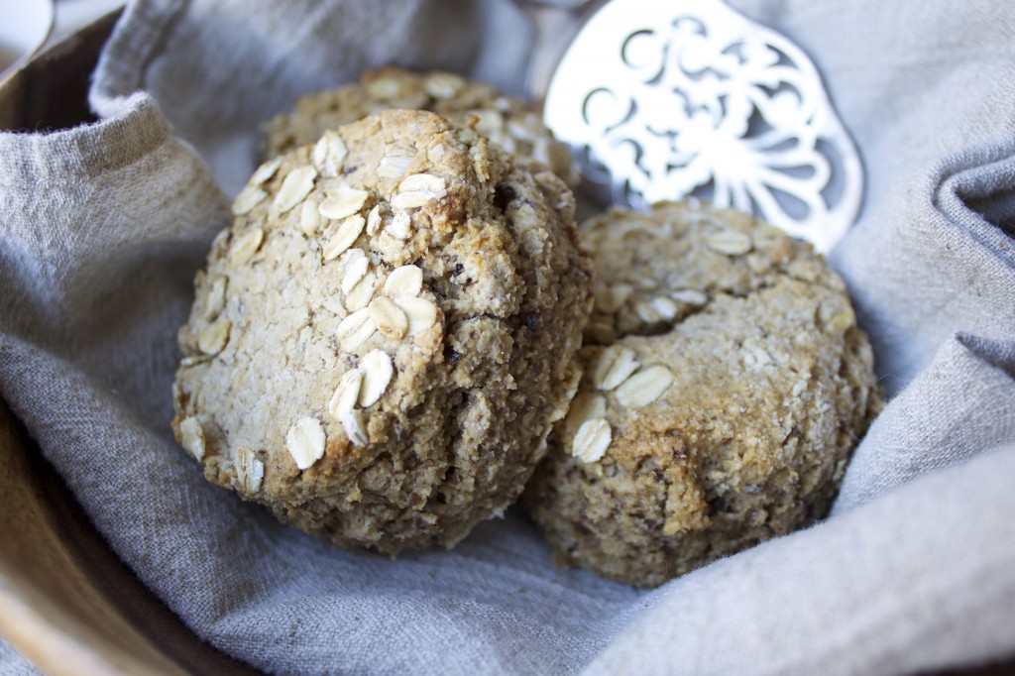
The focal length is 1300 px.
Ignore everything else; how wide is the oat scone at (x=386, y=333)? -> 6.5cm
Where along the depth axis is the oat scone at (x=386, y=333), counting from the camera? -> 18.9cm
